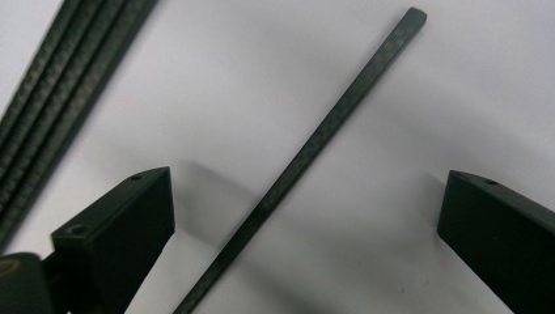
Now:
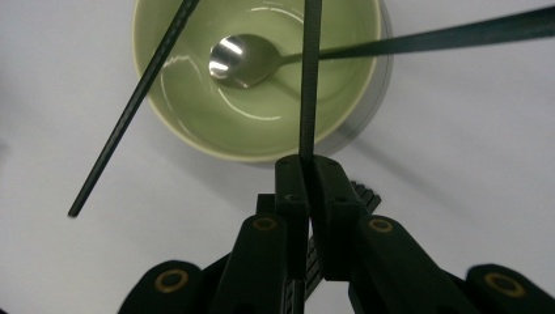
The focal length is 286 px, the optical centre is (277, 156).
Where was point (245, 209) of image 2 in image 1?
out of view
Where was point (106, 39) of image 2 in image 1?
out of view
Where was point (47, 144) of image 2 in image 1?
out of view
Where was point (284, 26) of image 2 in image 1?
out of view
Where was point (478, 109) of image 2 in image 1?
out of view
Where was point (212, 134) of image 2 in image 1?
out of view
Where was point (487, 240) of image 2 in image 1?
out of view
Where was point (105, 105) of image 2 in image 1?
out of view
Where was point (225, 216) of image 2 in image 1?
out of view
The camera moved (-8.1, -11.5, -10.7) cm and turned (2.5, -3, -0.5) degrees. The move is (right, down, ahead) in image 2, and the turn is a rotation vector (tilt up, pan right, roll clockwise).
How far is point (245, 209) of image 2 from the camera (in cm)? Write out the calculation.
In image 1: out of view, so can't triangulate
Estimated depth ≈ 21.1 cm
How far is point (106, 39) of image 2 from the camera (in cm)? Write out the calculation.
In image 1: out of view, so can't triangulate
Estimated depth ≈ 21.3 cm
